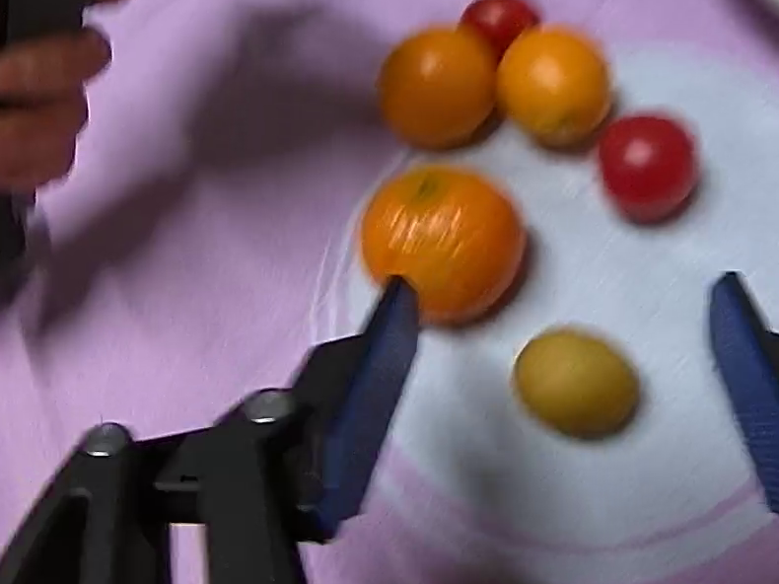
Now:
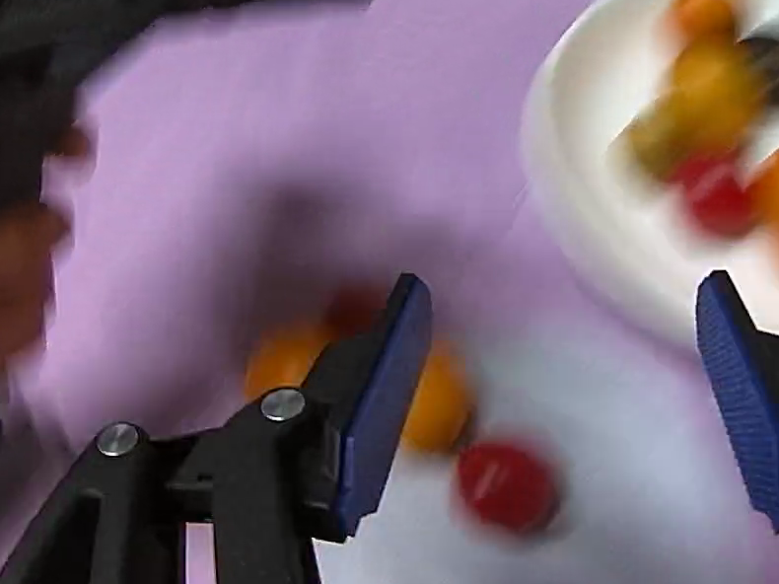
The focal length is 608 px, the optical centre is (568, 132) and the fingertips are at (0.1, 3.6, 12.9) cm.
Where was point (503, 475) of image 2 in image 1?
[650, 148]
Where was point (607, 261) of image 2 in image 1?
out of view
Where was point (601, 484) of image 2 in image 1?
[738, 179]
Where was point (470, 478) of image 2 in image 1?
[614, 154]
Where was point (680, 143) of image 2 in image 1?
out of view
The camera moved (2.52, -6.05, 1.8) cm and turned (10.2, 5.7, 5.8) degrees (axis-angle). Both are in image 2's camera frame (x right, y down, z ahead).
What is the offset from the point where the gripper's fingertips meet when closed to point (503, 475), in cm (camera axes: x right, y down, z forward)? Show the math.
In image 1: (650, 148)
Lens distortion: too large to triangulate
Estimated depth ≈ 14.0 cm
Right of the camera ≈ -1.7 cm
Down from the camera ≈ 8.9 cm
From the fingertips = (right, down, depth) − fingertips = (-1.7, 8.9, 14.0) − (0.1, 3.6, 12.9) = (-1.8, 5.3, 1.1) cm
Would closing now pinch that exact spot? no
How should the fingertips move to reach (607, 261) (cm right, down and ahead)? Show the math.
In image 1: out of view, so can't triangulate
Estimated depth ≈ 17.1 cm
Right of the camera = (x − centre x) × depth ÷ focal length = (607 − 568) × 17.1 ÷ 608 = 1.1 cm
Down from the camera = (y − centre y) × depth ÷ focal length = (261 − 132) × 17.1 ÷ 608 = 3.6 cm
From the fingertips = (right, down, depth) − fingertips = (1.1, 3.6, 17.1) − (0.1, 3.6, 12.9) = (1.0, 0.0, 4.2) cm
Would closing now pinch that exact spot? no
